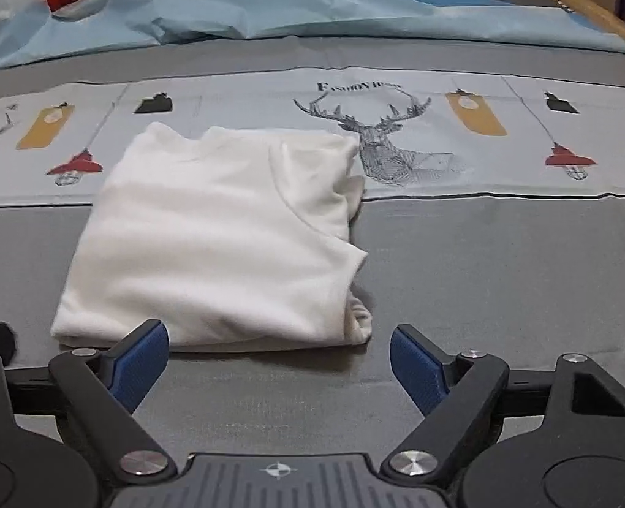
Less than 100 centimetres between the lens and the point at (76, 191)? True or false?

true

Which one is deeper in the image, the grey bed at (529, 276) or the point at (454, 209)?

The point at (454, 209).

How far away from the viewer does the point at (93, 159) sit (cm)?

Roughly 51.9 centimetres.

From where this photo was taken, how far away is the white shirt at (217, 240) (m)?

0.353 metres or so.

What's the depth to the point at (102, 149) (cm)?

Maybe 53.3 centimetres.

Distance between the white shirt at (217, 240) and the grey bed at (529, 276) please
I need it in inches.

That's roughly 10.7 inches.

